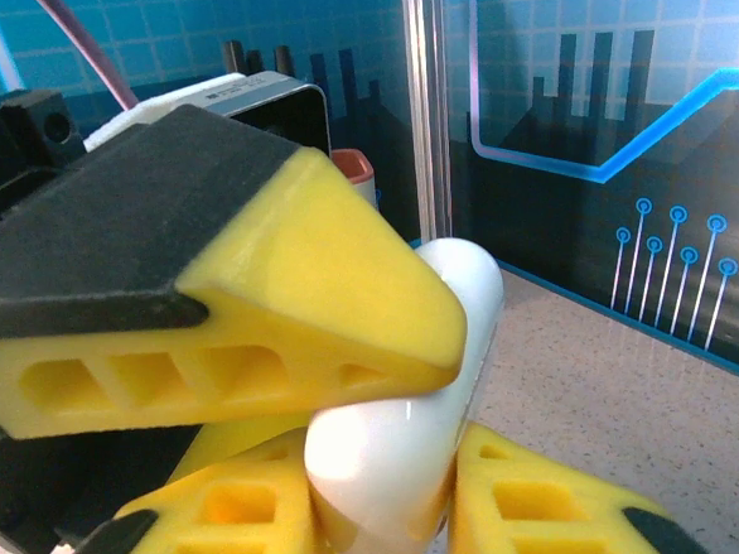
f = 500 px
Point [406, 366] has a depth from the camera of 2.6 inches.
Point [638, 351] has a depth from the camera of 19.7 inches.
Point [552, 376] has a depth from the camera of 19.0 inches.
